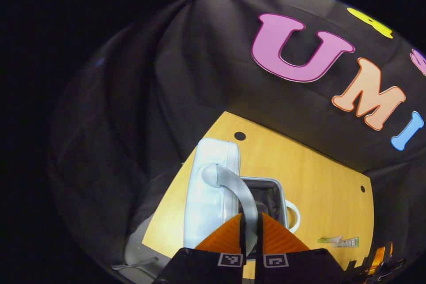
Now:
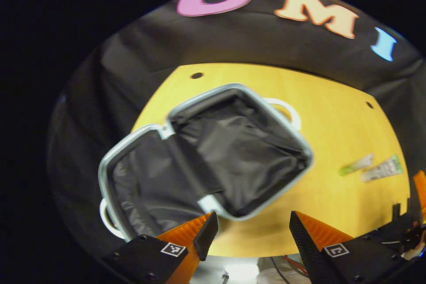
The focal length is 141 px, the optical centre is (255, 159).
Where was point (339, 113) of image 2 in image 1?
[335, 198]
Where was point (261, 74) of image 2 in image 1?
[290, 151]
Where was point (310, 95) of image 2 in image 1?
[320, 180]
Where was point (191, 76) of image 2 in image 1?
[235, 134]
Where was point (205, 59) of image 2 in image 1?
[249, 116]
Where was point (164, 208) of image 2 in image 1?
hidden
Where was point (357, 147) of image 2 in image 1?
[337, 226]
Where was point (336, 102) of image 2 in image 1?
[337, 187]
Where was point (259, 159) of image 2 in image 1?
hidden
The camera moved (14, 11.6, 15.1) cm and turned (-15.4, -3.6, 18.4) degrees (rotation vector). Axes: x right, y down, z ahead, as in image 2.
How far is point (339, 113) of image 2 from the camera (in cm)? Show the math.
Match in image 1: (335, 198)
Lens distortion: too large to triangulate
Depth ≈ 45.0 cm
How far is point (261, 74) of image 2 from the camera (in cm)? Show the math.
Match in image 1: (290, 151)
Lens distortion: too large to triangulate
Depth ≈ 48.5 cm
